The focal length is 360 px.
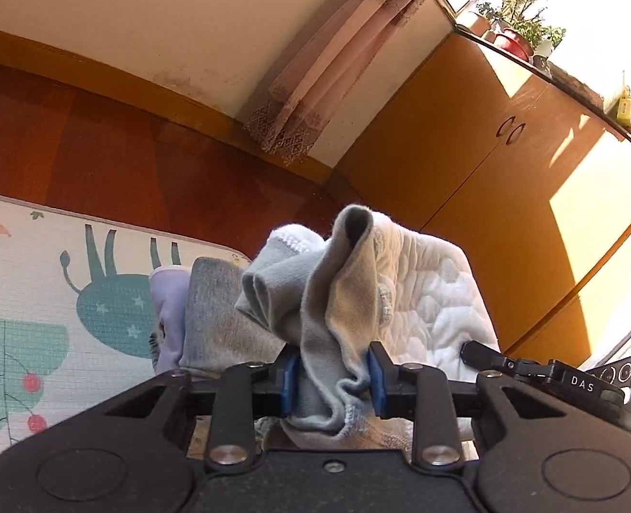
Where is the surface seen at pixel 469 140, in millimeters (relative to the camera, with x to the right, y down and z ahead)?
(564, -433, 1192)

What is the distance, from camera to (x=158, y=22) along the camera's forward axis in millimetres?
874

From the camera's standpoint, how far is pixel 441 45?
1.32 metres

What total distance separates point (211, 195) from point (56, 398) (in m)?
0.70

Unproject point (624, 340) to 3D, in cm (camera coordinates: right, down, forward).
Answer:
(82.8, 21.9, 67.5)

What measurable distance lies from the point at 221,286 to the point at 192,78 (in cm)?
103.1

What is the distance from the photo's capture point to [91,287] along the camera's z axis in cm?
46.1

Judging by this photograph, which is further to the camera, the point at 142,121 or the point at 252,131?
the point at 252,131

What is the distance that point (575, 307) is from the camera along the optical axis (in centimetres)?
87.2

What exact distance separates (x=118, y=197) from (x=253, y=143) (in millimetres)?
787

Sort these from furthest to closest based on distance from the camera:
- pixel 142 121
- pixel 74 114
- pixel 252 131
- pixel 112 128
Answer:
pixel 252 131
pixel 142 121
pixel 112 128
pixel 74 114

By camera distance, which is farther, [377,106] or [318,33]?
[377,106]

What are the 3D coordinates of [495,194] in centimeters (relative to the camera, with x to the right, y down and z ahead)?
(61.2, -21.5, 110.4)

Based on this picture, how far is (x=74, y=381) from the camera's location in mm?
344

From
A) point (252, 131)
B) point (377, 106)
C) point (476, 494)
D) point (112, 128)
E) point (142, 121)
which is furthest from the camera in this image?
point (377, 106)

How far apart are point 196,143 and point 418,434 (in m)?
1.23

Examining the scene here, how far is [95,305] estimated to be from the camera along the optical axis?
17.54 inches

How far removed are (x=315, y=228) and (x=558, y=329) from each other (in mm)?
872

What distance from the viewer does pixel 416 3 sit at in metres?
1.01

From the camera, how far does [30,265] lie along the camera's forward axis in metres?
0.40

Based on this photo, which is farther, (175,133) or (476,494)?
(175,133)

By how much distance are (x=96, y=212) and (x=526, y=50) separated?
5.148 ft

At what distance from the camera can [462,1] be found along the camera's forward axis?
126.5 centimetres
